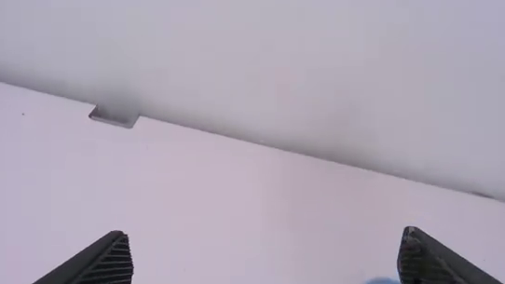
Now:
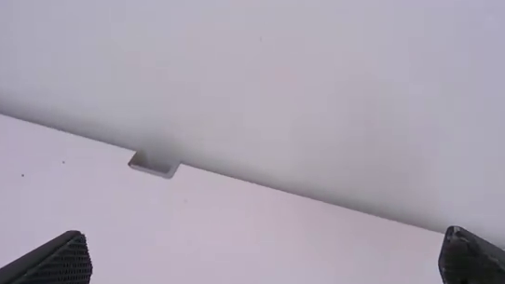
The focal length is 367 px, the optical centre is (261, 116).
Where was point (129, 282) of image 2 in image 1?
[93, 212]
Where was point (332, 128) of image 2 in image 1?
[280, 74]
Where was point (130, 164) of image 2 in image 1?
[91, 116]
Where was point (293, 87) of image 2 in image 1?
[243, 36]
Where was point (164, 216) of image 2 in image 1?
[125, 158]
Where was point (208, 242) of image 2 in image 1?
[167, 179]
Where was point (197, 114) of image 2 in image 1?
[155, 66]
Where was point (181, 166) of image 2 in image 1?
[140, 118]
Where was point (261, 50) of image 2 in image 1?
[213, 1]
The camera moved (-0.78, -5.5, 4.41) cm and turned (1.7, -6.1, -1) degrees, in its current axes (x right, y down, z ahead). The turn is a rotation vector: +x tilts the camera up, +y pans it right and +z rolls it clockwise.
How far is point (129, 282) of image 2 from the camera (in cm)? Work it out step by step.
Same point in image 1: (93, 212)
Lens distortion: small
Without the rotation = (93, 212) rotated by (-1.7, 6.1, 1) degrees = (135, 217)
Shift in y = 217 − 282 = -65 px
Pixels from centre = 217 − 116 = 101 px
Depth = (focal length × move down − pixels from centre × move ahead) ÷ shift = (367 × (-5.5) − 101 × 4.41) ÷ (-65) = (-2018.5 − 445.41) ÷ (-65) = -2463.91 ÷ (-65) = 37.9 cm
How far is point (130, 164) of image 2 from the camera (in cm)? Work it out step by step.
Same point in image 1: (91, 116)
Lens distortion: small
Without the rotation = (91, 116) rotated by (-1.7, 6.1, 1) degrees = (136, 124)
Shift in y = 124 − 164 = -40 px
Pixels from centre = 124 − 116 = 8 px
Depth = (focal length × move down − pixels from centre × move ahead) ÷ shift = (367 × (-5.5) − 8 × 4.41) ÷ (-40) = (-2018.5 − 35.28) ÷ (-40) = -2053.78 ÷ (-40) = 51.3 cm
